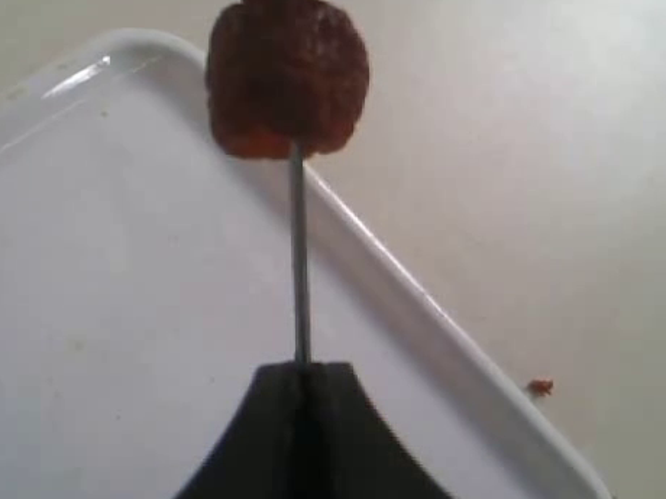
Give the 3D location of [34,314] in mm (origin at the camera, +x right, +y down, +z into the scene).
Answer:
(-93, 20, 219)

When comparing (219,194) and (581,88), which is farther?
(581,88)

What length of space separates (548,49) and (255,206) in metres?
0.173

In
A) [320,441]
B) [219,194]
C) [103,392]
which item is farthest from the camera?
[219,194]

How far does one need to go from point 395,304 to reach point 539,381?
0.211ft

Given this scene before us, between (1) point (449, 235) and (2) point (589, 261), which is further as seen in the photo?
(2) point (589, 261)

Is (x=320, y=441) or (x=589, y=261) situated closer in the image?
(x=320, y=441)

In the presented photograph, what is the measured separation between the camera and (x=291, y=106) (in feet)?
0.348

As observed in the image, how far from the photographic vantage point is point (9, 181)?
229 mm

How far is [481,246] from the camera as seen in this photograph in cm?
29.1

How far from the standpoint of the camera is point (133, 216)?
0.241 metres

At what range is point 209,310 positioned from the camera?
0.240m

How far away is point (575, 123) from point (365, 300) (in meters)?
0.143

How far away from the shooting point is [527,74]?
0.332 m

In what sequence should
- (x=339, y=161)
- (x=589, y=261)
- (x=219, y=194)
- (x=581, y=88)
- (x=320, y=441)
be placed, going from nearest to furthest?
(x=320, y=441) → (x=219, y=194) → (x=339, y=161) → (x=589, y=261) → (x=581, y=88)

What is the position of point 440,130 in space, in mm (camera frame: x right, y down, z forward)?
(45, -50, 303)

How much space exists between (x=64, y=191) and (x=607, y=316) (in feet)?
0.715

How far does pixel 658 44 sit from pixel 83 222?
29.8cm

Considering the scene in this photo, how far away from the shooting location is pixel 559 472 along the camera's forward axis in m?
0.265

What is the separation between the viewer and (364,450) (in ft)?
0.289

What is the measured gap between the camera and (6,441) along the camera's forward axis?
0.205m

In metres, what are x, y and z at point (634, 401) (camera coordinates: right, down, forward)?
(0.118, 0.060, 0.293)

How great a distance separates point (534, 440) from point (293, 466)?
195 millimetres
